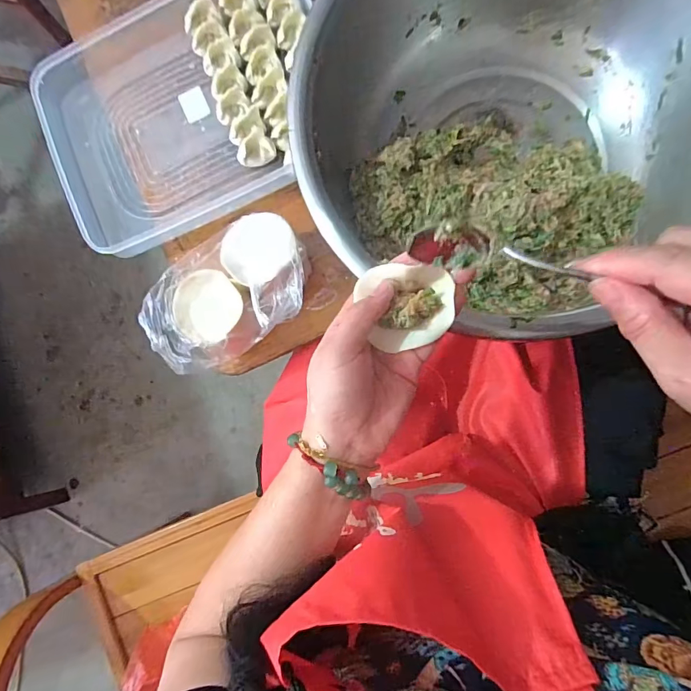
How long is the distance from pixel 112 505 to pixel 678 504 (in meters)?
1.199

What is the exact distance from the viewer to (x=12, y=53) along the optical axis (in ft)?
4.378

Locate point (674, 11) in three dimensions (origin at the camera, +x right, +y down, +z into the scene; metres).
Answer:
(0.293, -0.293, 0.408)

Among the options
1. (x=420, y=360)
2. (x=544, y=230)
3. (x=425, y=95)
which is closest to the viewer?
(x=420, y=360)

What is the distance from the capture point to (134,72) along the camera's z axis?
57.2cm

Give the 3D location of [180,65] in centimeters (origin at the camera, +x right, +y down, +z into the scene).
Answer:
(-20.1, -33.8, 56.3)

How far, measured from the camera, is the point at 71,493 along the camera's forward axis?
3.472ft

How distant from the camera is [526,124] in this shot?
19.39 inches

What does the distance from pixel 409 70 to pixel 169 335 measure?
382 mm

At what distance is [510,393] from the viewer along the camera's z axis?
476 millimetres

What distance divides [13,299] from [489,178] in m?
1.221

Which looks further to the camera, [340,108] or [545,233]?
[340,108]

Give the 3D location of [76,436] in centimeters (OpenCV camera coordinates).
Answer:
(-69.0, 24.0, 107.3)

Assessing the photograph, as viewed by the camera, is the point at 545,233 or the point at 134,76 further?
the point at 134,76

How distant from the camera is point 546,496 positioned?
419 mm

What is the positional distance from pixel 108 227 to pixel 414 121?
38.6 centimetres

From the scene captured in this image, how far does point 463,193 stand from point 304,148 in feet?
0.501

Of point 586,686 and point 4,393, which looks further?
point 4,393

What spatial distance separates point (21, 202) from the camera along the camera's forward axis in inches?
48.01

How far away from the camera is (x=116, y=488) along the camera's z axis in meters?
1.069

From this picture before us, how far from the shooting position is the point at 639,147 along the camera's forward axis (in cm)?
46.0

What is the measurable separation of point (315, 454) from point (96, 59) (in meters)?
0.591

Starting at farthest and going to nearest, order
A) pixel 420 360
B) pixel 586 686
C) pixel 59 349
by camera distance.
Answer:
pixel 59 349
pixel 420 360
pixel 586 686
